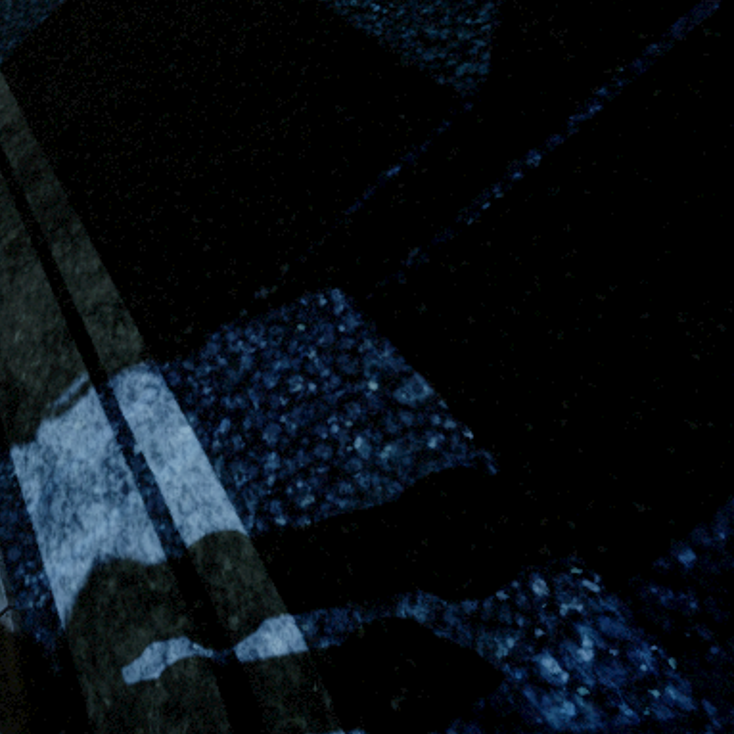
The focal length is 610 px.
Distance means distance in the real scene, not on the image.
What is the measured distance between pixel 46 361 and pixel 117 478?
0.65m

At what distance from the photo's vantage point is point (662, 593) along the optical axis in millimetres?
1415

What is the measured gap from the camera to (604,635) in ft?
4.67

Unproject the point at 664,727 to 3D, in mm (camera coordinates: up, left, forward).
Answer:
(-693, -562, 1349)

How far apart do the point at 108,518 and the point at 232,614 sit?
556 mm

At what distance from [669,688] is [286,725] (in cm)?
86

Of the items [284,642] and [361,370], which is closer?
[284,642]

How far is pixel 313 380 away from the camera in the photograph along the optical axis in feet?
6.07

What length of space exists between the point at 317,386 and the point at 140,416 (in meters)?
0.66

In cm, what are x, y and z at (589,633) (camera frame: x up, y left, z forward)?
(-56, -46, 143)

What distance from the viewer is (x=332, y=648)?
5.23ft

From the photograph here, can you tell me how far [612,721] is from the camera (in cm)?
138

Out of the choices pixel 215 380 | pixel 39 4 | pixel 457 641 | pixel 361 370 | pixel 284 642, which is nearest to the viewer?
pixel 457 641

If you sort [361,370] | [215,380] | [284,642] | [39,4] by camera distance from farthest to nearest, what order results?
[39,4], [215,380], [361,370], [284,642]

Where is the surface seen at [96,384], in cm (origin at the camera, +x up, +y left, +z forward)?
(-6, 99, 215)

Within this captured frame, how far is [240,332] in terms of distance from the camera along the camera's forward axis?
2.00 meters

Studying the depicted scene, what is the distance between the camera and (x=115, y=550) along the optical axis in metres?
1.89

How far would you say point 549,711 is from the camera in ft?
4.64

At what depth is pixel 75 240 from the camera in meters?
2.45

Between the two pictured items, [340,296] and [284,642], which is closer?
[284,642]

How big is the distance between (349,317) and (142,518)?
906 millimetres

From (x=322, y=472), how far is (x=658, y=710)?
878mm

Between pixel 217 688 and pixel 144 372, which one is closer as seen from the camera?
pixel 217 688
